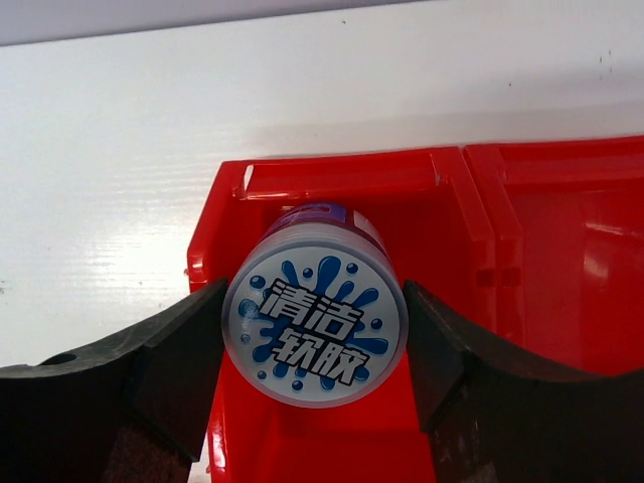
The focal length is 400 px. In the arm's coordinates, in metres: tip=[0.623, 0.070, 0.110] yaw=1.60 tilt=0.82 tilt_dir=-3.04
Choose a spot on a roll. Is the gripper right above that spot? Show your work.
Roll: at (314, 324)
Spot straight below the gripper: (315, 289)
Gap right in the image ≈ 0.002 m
Gap up in the image ≈ -0.007 m
Image right, in the arm's axes = (cos(yaw), sin(yaw)) = (cos(1.60), sin(1.60)) = (-0.029, 1.000)
Image up, in the arm's axes = (-sin(yaw), cos(yaw)) = (-1.000, -0.029)
Move = gap right * image right + gap up * image up = 0.002 * (-0.029, 1.000) + (-0.007) * (-1.000, -0.029) = (0.007, 0.002) m
New position = tip + move = (0.623, 0.070) + (0.007, 0.002) = (0.630, 0.072) m
Length of the move = sqrt(0.007^2 + 0.002^2) = 0.007 m
Lined up (within 0.02 m)? 0.007 < 0.02, so yes
